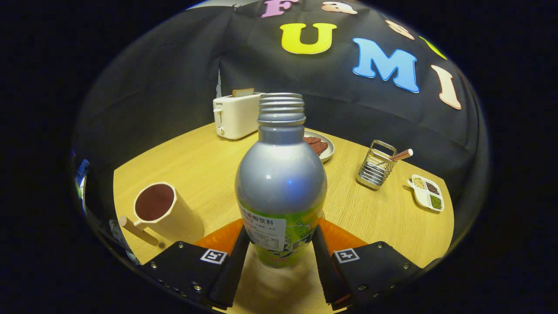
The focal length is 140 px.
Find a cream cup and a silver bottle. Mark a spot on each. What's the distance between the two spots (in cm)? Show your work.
Cream cup: at (168, 215), depth ≈ 11.6 cm
Silver bottle: at (281, 174), depth ≈ 7.4 cm
Difference across the image ≈ 15.0 cm
Depth difference = 11.6 − 7.4 = 4.2 cm
Straight-line distance = √(difference across the image² + depth difference²) = √(15.0² + 4.2²) = 15.6 cm
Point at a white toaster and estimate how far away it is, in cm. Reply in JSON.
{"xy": [235, 116], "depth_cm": 43.2}
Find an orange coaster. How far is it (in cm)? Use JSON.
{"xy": [220, 239], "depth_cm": 9.2}
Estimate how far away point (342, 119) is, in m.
0.56
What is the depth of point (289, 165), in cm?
7.6
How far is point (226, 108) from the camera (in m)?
0.40
